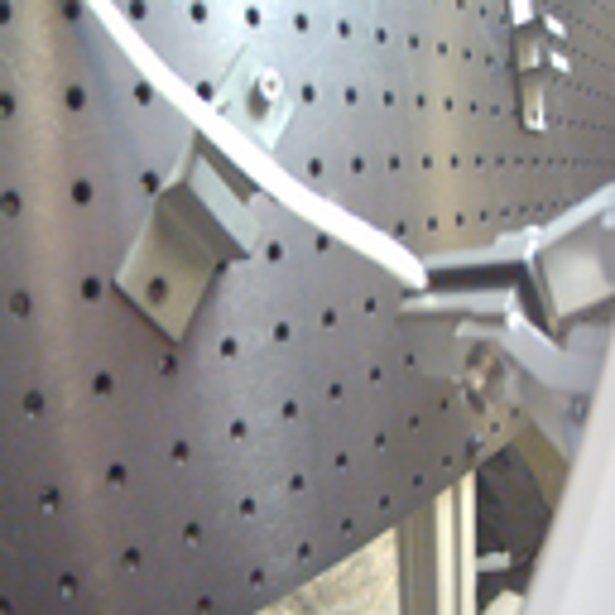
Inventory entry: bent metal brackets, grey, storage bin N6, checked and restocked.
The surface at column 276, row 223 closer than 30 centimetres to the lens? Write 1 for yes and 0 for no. 1
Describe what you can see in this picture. A gripper is at the end of a white cable in front of a perforated metal panel with bent grey brackets on it.
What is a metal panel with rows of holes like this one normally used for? It is normally used for mounting parts and fixtures at chosen positions.
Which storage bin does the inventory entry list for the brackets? Bin N6
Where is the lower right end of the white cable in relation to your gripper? It is at the tips of your gripper's jaws.
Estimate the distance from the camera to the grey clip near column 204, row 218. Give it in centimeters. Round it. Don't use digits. Sixteen centimetres
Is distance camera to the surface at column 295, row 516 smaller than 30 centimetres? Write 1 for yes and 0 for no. 1
